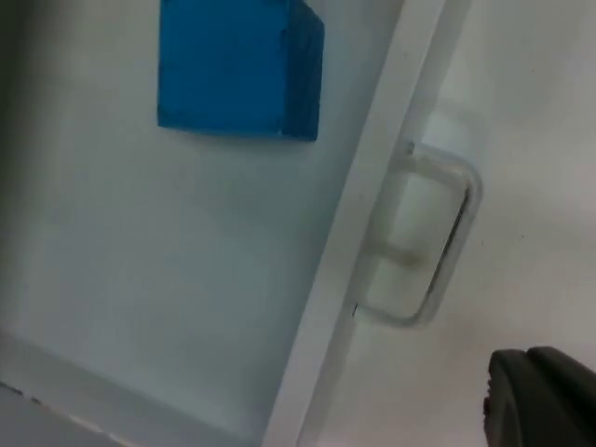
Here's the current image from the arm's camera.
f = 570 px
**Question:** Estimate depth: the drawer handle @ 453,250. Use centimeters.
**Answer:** 23.4 centimeters

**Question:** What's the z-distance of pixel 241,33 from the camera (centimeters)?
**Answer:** 20.4 centimeters

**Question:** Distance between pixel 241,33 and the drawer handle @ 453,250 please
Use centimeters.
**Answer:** 11.9 centimeters

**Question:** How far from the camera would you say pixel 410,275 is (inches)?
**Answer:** 9.5 inches

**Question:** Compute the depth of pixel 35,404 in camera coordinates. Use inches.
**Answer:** 11.7 inches

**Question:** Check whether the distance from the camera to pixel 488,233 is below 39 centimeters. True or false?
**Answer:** true

